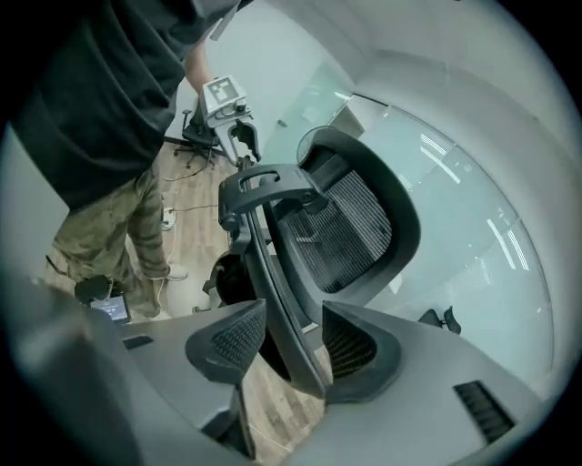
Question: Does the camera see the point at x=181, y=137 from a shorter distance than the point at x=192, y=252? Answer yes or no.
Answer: No.

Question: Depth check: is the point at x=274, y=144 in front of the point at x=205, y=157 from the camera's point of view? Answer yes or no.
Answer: No.

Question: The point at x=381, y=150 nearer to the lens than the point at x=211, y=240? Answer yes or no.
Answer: No.

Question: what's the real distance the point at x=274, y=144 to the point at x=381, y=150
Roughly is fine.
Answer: 182 centimeters.

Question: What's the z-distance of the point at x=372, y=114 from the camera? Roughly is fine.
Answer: 160 centimeters.

